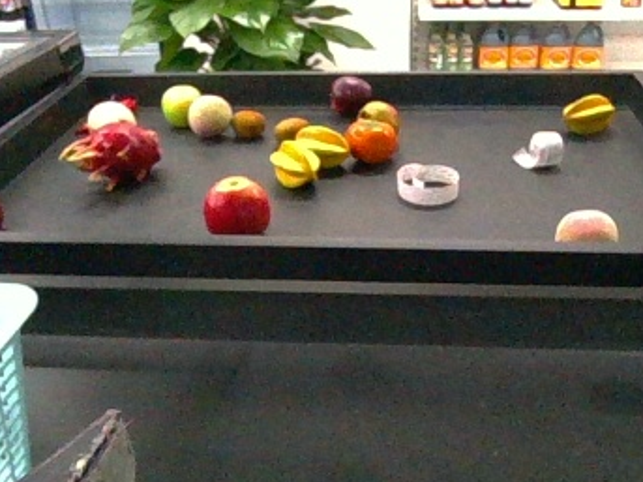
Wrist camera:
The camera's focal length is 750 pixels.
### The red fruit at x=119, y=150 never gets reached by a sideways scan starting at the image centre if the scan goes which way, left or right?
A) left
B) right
B

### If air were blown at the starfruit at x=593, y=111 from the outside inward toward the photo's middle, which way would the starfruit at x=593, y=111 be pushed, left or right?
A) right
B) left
B

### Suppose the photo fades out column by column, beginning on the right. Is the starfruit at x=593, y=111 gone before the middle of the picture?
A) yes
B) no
A

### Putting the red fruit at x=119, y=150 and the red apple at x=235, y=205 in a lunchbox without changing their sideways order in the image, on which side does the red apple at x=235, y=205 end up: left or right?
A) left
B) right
B

